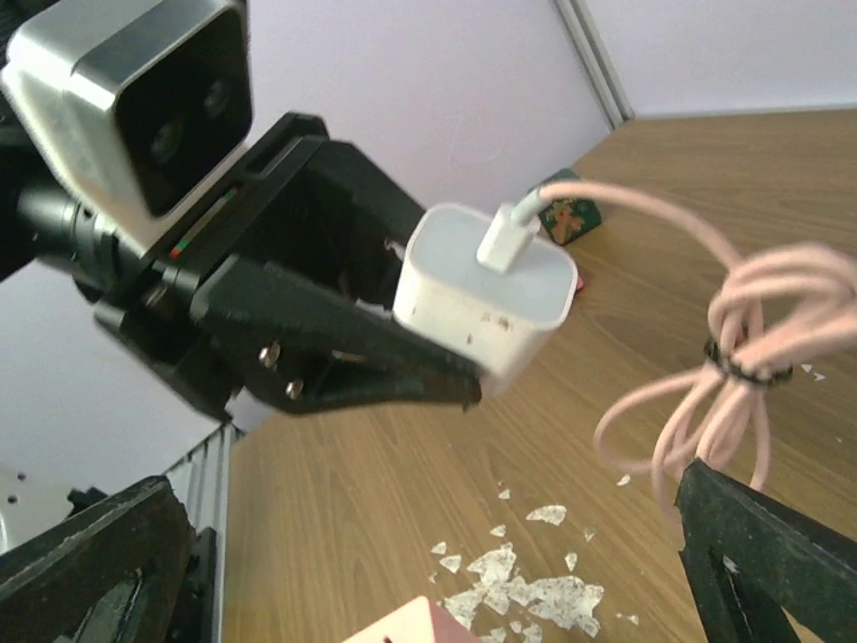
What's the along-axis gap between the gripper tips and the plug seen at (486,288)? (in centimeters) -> around 4.6 centimeters
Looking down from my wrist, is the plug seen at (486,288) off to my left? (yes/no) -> no
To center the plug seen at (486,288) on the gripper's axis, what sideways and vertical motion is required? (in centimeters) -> right: 1.3 centimeters, up: 2.4 centimeters
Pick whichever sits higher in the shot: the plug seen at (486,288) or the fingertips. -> the plug seen at (486,288)
